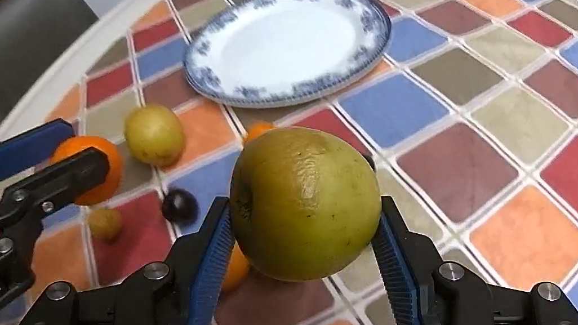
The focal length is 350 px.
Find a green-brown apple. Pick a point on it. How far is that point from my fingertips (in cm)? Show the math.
Where the fingertips would meet: at (305, 207), depth ≈ 12.9 cm
Green-brown apple: at (306, 205), depth ≈ 9.0 cm
Ahead = object depth - fingertip depth = 9.0 - 12.9 = -3.9 cm
Right of the fingertips ≈ 0.0 cm
Down from the fingertips ≈ -1.2 cm
Straight-line distance = √(ahead² + right² + down²) = √((-3.9)² + 0.0² + (-1.2)²) = 4.1 cm
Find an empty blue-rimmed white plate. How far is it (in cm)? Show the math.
Pixel: (208, 73)
Edges: (182, 63), (391, 32)
Size in pixels = √((391 - 182)² + (63 - 32)²) = 211 px
Real size ≈ 21.3 cm
Depth = focal length · real size / size in pixels = 350 · 21.3 / 211 = 35.3 cm
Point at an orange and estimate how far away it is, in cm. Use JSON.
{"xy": [115, 168], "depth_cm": 15.0}
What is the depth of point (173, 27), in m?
0.44
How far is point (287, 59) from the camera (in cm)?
33.6
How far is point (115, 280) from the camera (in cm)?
19.5
